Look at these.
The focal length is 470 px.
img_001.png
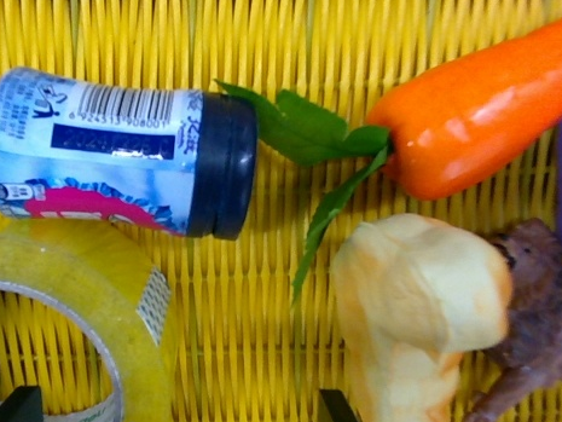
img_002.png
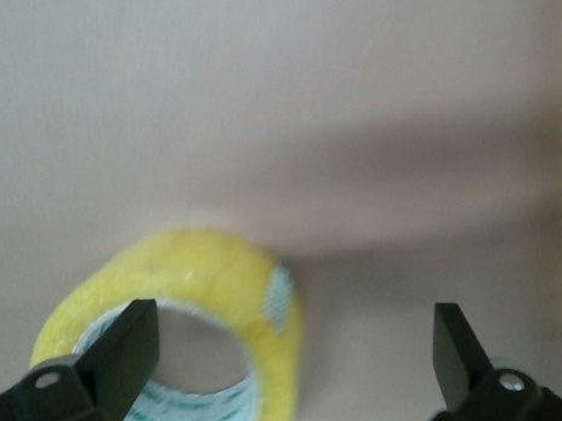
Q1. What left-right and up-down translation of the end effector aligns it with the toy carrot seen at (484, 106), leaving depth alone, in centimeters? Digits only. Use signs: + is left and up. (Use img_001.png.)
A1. (-9.4, +9.9)

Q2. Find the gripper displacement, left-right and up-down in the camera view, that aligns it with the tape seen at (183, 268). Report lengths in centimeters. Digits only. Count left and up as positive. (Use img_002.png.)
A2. (+5.2, +0.2)

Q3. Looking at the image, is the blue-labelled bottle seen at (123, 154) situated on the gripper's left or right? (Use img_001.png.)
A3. left

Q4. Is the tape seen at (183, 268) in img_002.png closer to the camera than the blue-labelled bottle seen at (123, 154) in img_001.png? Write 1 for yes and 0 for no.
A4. 0

